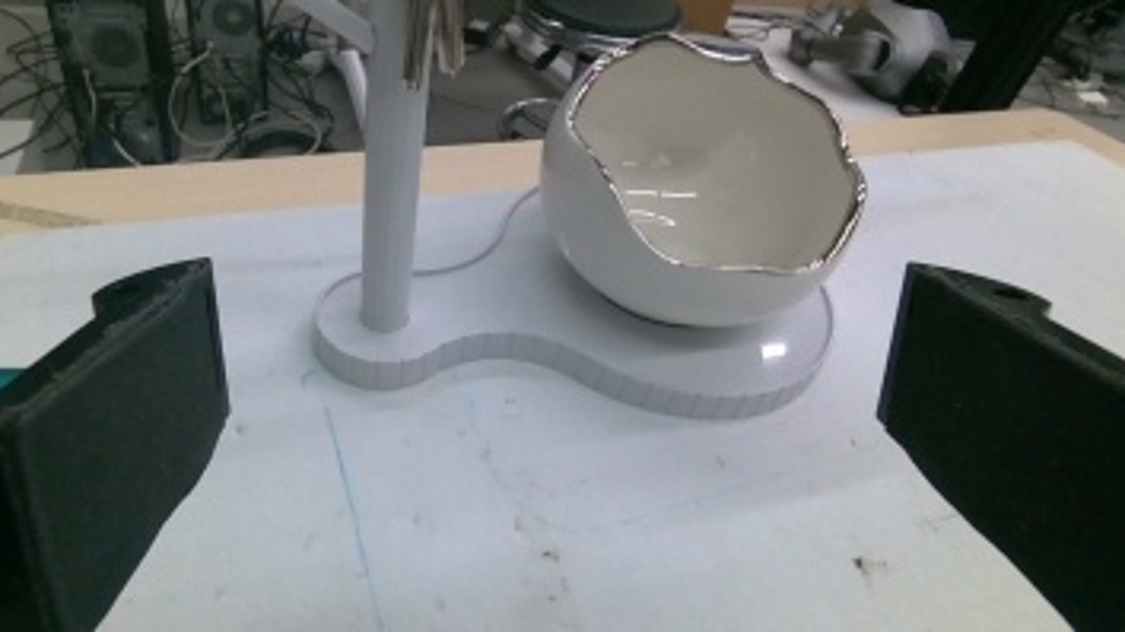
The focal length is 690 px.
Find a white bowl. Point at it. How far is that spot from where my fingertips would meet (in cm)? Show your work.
Where the fingertips would meet: pixel (542, 296), depth: about 11.4 cm
White bowl: pixel (703, 185), depth: about 35.3 cm
Forward = object depth - fingertip depth = 35.3 - 11.4 = 23.9 cm
Right of the fingertips: about 10.3 cm
Down from the fingertips: about -4.1 cm
Total distance = sqrt(forward^2 + right^2 + down^2) = sqrt(23.9^2 + 10.3^2 + (-4.1)^2) = 26.3 cm
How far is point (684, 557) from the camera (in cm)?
24.1
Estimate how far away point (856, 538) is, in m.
0.26
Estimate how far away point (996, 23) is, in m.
1.25
